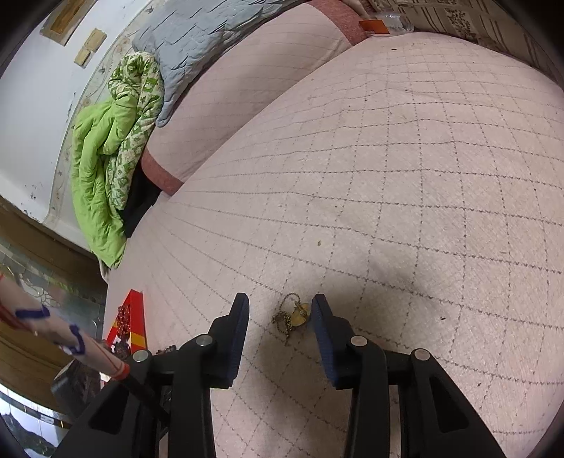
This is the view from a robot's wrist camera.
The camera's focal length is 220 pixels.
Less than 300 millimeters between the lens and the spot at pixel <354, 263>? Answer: yes
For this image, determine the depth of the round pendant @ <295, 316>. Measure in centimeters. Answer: 16.7 centimeters
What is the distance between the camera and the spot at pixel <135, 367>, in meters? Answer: 0.056 meters
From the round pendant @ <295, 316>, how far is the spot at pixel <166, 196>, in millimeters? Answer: 654 millimeters
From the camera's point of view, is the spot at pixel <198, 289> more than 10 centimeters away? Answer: yes
